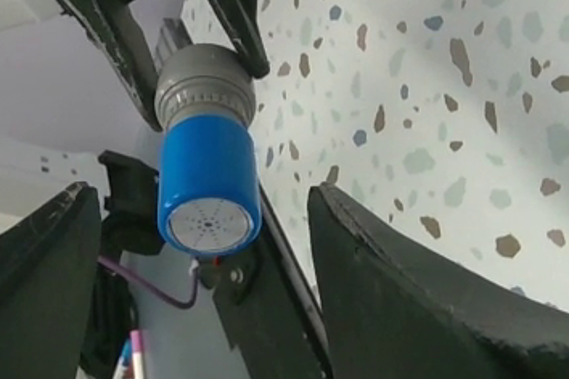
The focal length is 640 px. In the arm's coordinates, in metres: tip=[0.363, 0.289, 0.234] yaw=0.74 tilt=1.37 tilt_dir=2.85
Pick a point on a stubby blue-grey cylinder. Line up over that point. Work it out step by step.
Stubby blue-grey cylinder: at (208, 212)
Going straight down, the gripper lands: right of the image
Error right in the image ≈ -0.012 m
Error up in the image ≈ -0.007 m
Image right, in the arm's axes = (cos(yaw), sin(yaw)) = (cos(0.74), sin(0.74)) = (0.738, 0.674)
Image up, in the arm's axes = (-sin(yaw), cos(yaw)) = (-0.674, 0.738)
Move = error right × image right + error up × image up = -0.012 × (0.738, 0.674) + (-0.007) × (-0.674, 0.738) = (-0.004, -0.013) m
Goal = tip + move = (0.363, 0.289) + (-0.004, -0.013) = (0.359, 0.276) m
Distance to move = √((-0.004)² + (-0.013)²) = 0.014 m
Lined up to begin with (within 0.02 m)? 0.014 < 0.02, so yes
